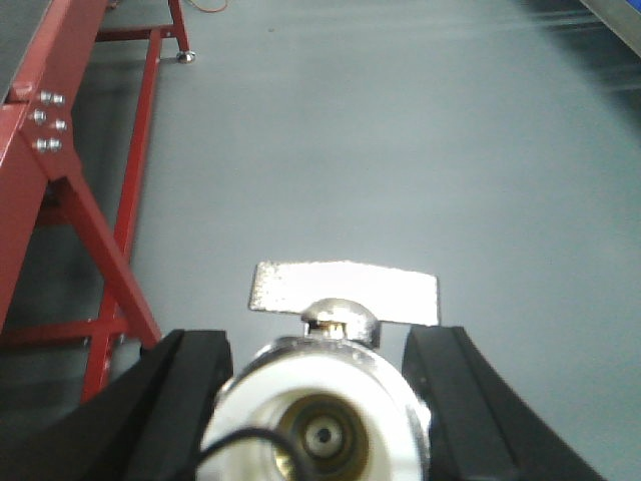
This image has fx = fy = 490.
Prompt: Please report the distance between the lens and the point at (382, 405).
Response: About 4 inches.

Prompt: Which has more distance from the camera: the metal valve at (321, 421) or the point at (569, 333)?
Response: The point at (569, 333).

Prompt: Let me know the depth of the point at (622, 419).
Response: About 45 inches.

Prompt: Quick one: depth of the point at (398, 438)?
Response: About 4 inches.

Prompt: So how far away from us is the point at (391, 445) in this picture?
Response: About 4 inches.

Prompt: The point at (218, 231) and the point at (406, 130): which one is nearer to the camera?
Response: The point at (218, 231).

